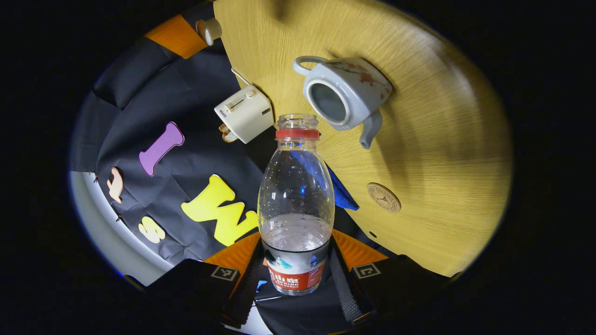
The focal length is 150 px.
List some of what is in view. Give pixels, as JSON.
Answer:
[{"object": "coaster", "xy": [383, 197]}, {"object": "teapot", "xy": [344, 95]}]

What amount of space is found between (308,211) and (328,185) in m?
0.025

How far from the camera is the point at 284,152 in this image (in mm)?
99

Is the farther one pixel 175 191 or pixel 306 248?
pixel 175 191

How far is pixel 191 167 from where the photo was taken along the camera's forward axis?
0.530m

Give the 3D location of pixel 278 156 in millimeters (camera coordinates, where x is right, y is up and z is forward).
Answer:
(-13, 10, 100)

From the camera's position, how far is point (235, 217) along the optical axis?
22.84 inches

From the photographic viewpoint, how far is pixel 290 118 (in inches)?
3.76

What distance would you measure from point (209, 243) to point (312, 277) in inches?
29.74

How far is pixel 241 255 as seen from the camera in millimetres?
87

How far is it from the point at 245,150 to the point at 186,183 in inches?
13.46

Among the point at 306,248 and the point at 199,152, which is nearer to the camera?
the point at 306,248

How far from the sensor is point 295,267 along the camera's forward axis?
0.302 ft

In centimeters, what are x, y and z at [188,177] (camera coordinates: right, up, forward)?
(-49.3, -4.0, 53.3)

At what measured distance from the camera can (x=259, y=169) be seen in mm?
583

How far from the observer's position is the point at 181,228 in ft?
1.814

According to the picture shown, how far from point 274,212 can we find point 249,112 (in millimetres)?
365

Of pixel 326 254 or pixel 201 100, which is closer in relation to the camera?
pixel 326 254
